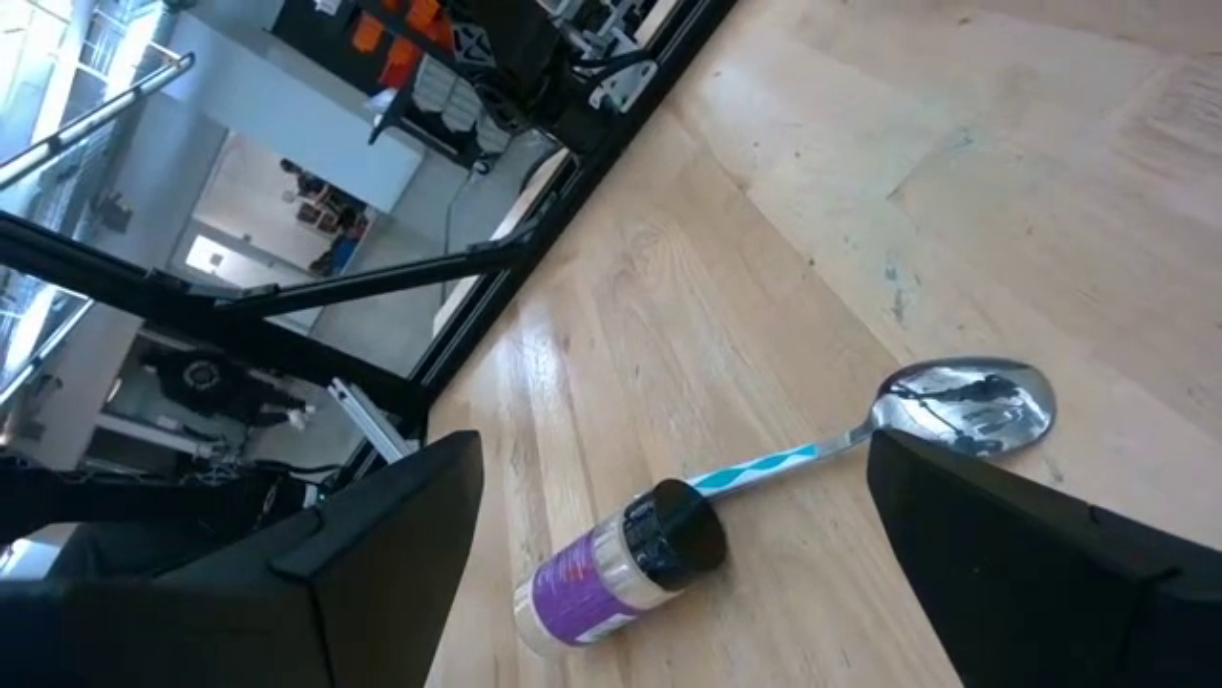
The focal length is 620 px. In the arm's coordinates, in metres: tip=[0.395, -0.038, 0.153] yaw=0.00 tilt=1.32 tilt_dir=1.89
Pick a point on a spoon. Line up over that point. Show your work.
Spoon: pixel (955, 409)
Spot straight below the gripper: (1057, 653)
Error right in the image: about 0.010 m (measured in the arm's xy plane; from this camera angle, the point appears left of the landing spot)
Error up in the image: about 0.077 m
Image right, in the arm's axes = (cos(yaw), sin(yaw)) = (cos(0.00), sin(0.00)) = (1.000, 0.000)
Image up, in the arm's axes = (-sin(yaw), cos(yaw)) = (0.000, 1.000)
Move = error right * image right + error up * image up = 0.010 * (1.000, 0.000) + 0.077 * (0.000, 1.000) = (0.010, 0.077) m
Goal = tip + move = (0.395, -0.038) + (0.010, 0.077) = (0.405, 0.039) m
Distance to move = sqrt(0.010^2 + 0.077^2) = 0.078 m
Lined up before moving (within 0.02 m)? 0.078 >= 0.02, so no
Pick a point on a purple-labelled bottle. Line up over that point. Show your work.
Purple-labelled bottle: pixel (611, 562)
Spot straight below the gripper: (1057, 653)
Error right in the image: about -0.139 m
Error up in the image: about 0.068 m
Image right, in the arm's axes = (cos(yaw), sin(yaw)) = (cos(0.00), sin(0.00)) = (1.000, 0.000)
Image up, in the arm's axes = (-sin(yaw), cos(yaw)) = (0.000, 1.000)
Move = error right * image right + error up * image up = -0.139 * (1.000, 0.000) + 0.068 * (0.000, 1.000) = (-0.139, 0.068) m
Goal = tip + move = (0.395, -0.038) + (-0.139, 0.068) = (0.256, 0.030) m
Distance to move = sqrt((-0.139)^2 + 0.068^2) = 0.155 m
Lined up before moving (within 0.02 m)? 0.155 >= 0.02, so no
